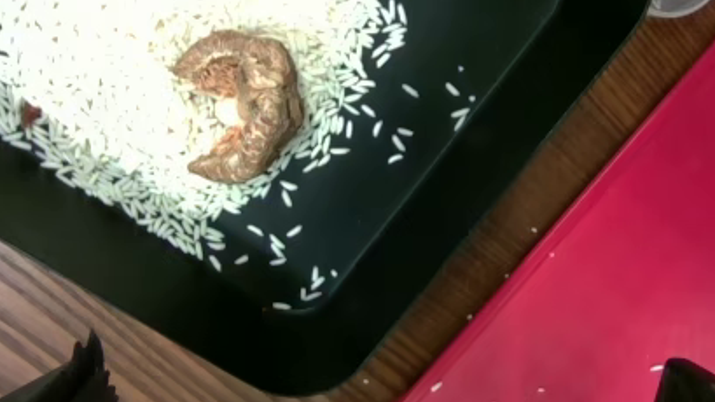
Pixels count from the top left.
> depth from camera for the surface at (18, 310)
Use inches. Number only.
8.4
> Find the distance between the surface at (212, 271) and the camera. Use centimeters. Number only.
21.3
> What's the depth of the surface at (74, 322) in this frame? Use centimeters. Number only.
21.7
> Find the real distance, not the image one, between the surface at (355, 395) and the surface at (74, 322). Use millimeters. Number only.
113
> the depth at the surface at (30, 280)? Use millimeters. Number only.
210
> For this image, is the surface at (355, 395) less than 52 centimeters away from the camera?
yes
